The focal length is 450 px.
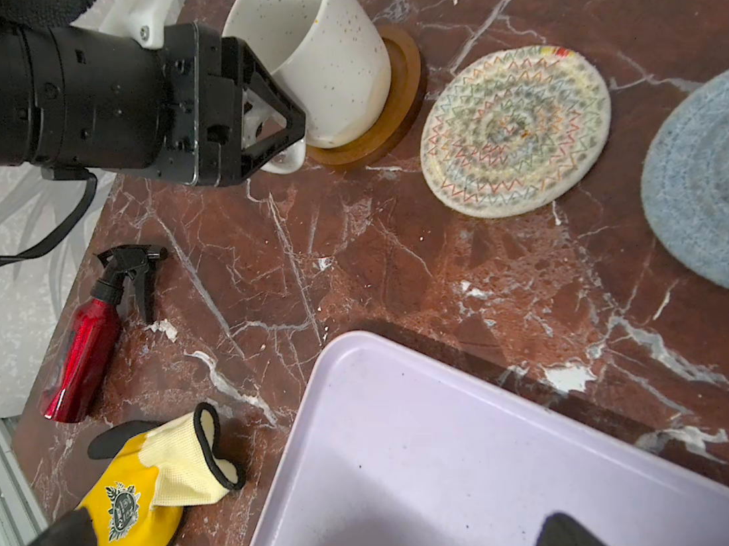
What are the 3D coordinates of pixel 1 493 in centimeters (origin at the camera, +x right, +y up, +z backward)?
(-44.5, -25.4, -49.6)

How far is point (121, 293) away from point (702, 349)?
46.2 centimetres

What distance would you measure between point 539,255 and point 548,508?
120 millimetres

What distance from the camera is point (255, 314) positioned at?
1.174 ft

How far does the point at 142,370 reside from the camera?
16.34 inches

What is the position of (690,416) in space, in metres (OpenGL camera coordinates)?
(0.139, -0.059, -0.214)

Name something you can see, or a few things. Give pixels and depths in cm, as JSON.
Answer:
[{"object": "off-white speckled cup", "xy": [309, 49], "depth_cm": 25.4}, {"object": "red spray bottle", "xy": [85, 350], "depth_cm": 41.8}, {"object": "amber-brown coaster", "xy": [402, 96], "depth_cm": 32.2}]

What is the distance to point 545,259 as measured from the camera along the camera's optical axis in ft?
0.853

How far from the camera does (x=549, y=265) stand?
0.258m

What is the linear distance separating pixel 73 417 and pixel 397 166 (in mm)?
391

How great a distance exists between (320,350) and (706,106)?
0.244 m

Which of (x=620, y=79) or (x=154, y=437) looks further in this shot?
(x=154, y=437)

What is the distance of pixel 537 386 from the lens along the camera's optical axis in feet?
0.805

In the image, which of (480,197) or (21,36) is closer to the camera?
(21,36)

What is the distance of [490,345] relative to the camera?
262 millimetres

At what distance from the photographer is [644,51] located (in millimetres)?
263

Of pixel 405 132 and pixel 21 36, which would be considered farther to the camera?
pixel 405 132

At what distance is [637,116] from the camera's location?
0.256 meters
